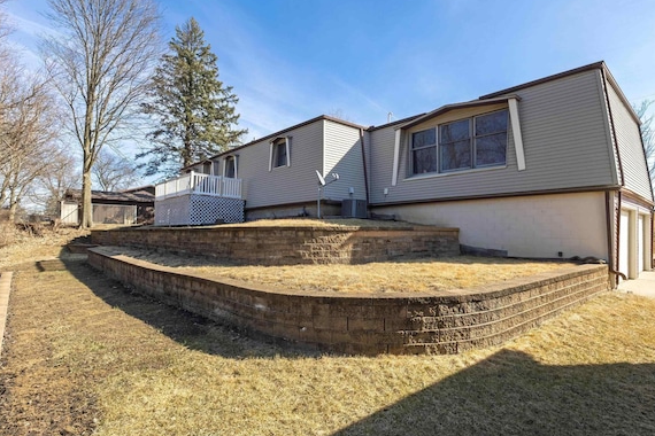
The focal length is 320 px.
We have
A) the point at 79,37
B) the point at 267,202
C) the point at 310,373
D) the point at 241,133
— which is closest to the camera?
the point at 310,373

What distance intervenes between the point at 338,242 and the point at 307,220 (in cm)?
223

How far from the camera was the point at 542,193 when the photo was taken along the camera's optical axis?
713cm

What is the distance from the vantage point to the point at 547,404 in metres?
2.48

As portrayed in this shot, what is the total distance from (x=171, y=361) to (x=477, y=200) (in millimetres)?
7700

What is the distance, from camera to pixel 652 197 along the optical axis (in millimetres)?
10234

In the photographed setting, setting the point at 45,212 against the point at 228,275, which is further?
the point at 45,212

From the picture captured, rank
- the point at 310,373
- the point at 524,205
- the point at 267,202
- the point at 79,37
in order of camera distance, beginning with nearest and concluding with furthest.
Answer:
the point at 310,373 < the point at 524,205 < the point at 267,202 < the point at 79,37

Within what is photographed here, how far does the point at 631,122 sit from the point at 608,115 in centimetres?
395

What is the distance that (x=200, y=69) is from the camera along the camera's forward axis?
946 inches

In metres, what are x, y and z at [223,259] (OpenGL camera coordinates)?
(-2.30, -0.92, -7.08)

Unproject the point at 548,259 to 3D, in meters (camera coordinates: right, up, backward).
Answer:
(4.84, -0.91, -6.92)

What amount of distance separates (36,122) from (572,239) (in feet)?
46.9

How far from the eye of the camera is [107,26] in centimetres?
1696

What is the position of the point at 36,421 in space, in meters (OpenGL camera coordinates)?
(-2.02, -1.42, -2.26)

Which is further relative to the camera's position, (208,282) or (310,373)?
(208,282)

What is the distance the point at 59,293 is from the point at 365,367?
6.81 m

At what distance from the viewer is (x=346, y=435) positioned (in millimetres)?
2122

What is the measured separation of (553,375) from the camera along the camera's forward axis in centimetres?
295

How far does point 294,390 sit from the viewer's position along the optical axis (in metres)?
2.66

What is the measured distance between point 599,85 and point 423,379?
7429 mm

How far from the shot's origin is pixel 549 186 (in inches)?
277

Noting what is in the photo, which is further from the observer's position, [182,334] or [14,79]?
[14,79]
